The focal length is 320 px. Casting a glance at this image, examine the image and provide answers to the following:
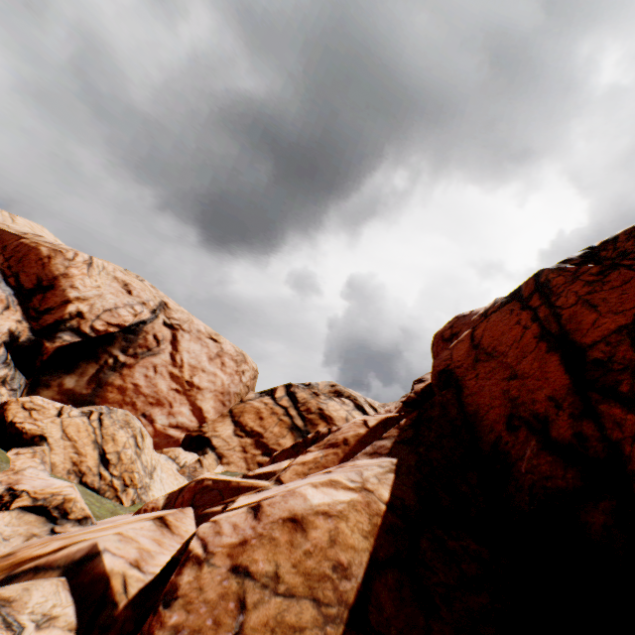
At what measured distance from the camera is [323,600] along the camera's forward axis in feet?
18.2

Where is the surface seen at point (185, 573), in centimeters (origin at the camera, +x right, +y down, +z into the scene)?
(-235, 454, 562)

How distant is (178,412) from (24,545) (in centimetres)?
2386

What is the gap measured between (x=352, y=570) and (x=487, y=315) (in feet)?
39.4

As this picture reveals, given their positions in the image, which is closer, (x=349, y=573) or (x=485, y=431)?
(x=349, y=573)

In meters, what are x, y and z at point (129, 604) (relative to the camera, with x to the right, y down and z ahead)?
(-3.89, 5.95, 6.57)

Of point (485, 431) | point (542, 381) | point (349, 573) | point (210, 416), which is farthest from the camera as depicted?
point (210, 416)

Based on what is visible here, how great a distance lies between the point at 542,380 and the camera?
10273 mm

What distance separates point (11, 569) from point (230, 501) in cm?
589

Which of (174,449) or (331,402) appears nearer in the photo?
(174,449)

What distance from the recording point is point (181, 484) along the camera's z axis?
877 inches

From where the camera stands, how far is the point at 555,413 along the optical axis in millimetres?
9398

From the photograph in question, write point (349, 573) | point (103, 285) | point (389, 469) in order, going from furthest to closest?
point (103, 285)
point (389, 469)
point (349, 573)

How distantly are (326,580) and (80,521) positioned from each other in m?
10.5

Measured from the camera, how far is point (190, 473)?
2459 cm

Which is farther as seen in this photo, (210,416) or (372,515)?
(210,416)

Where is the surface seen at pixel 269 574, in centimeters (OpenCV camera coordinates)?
(-85, 456, 562)

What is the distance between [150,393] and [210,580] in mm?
29805

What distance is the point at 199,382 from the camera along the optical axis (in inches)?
1377

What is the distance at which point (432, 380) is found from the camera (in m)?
15.2

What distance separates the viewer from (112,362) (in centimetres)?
3027

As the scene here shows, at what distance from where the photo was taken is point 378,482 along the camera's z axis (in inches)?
327

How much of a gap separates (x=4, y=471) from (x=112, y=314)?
1898 centimetres
